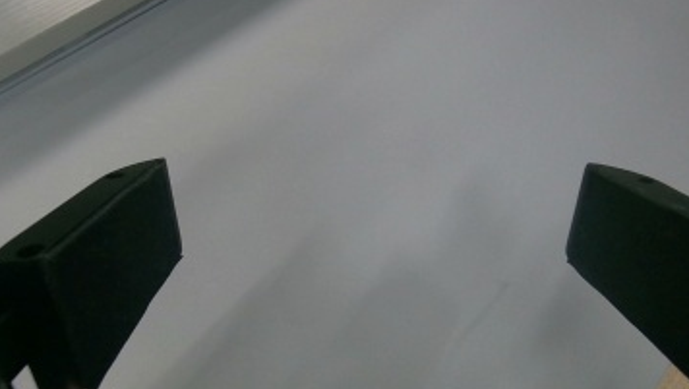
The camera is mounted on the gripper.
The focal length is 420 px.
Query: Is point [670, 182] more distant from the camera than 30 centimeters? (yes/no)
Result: No.
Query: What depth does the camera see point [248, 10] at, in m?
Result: 0.195 meters.
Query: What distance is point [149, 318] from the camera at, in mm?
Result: 126 millimeters.
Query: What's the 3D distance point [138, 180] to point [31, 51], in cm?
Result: 13.6 centimeters.
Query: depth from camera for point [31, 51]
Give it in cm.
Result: 16.8 centimeters.
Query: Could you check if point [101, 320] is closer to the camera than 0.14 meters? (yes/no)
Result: Yes.
